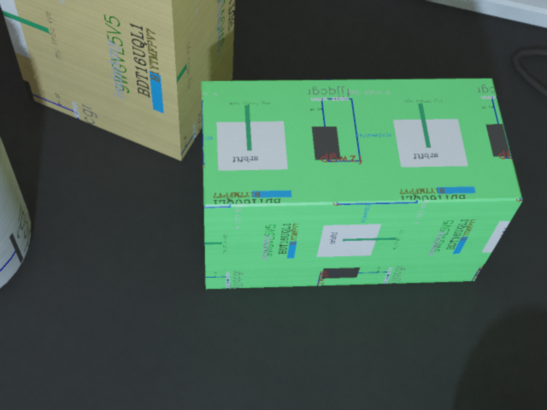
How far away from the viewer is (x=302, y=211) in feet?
1.124

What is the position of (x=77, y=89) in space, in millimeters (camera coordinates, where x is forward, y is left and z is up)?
(423, 99, 59)

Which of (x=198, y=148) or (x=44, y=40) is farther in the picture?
(x=198, y=148)

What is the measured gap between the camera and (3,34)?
0.475 m

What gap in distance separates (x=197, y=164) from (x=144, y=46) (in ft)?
0.278

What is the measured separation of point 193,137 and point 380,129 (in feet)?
0.394

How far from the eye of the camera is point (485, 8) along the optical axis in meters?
0.500

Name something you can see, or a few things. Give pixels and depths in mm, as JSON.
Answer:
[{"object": "box", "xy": [353, 181], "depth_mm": 345}]

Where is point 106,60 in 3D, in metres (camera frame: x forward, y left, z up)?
(0.392, 0.078, 0.068)

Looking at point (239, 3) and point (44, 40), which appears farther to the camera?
point (239, 3)

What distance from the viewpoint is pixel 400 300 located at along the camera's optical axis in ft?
1.325

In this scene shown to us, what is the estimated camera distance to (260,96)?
365mm

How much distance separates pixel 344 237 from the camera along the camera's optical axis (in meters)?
0.364

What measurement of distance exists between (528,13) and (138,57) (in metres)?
0.246

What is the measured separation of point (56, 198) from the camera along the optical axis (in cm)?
42.2

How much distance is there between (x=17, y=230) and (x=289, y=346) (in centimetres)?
13.5

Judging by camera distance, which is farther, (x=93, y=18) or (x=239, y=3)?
(x=239, y=3)

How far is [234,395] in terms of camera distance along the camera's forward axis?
0.375 meters
